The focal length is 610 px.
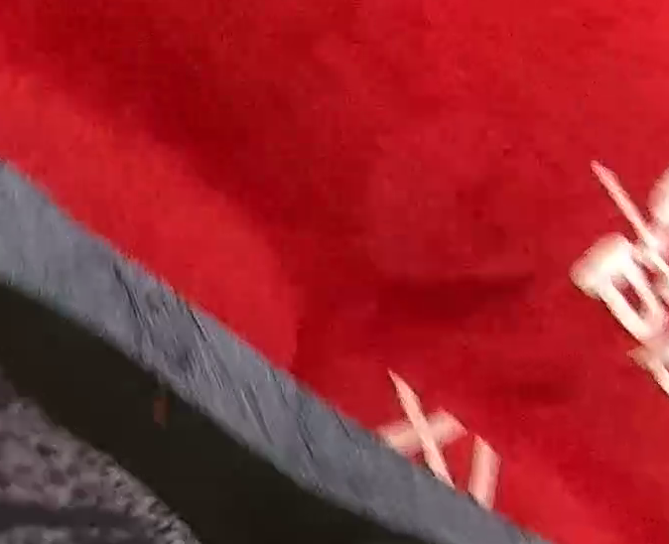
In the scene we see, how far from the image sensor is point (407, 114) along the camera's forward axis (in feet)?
0.872

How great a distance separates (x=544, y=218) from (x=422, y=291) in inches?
3.05

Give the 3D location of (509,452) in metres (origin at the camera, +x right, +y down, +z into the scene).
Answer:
(0.124, 0.116, 0.402)

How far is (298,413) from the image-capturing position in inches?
10.91

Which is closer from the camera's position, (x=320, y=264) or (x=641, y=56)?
(x=641, y=56)

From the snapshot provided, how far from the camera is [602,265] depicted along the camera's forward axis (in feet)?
1.006

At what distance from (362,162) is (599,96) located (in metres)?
0.113

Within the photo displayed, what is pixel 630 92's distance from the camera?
0.791 ft

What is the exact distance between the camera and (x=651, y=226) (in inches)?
11.32

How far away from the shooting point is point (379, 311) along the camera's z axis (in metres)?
0.337

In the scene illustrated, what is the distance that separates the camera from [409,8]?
236mm

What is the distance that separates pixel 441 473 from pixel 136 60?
0.905 ft

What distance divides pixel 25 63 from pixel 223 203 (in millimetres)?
113

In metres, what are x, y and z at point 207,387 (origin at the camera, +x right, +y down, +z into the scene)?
(-0.051, 0.046, 0.241)

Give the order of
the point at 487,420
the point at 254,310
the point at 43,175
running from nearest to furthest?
the point at 43,175
the point at 254,310
the point at 487,420

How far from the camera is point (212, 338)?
0.255 meters

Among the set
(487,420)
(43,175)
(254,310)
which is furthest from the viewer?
(487,420)

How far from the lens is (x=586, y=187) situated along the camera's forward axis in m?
0.277

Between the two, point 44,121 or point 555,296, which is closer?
point 44,121

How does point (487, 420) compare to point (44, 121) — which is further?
point (487, 420)

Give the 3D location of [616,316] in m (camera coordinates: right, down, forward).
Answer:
(0.162, 0.015, 0.327)

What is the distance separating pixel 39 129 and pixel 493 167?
197mm

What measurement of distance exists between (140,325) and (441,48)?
168mm
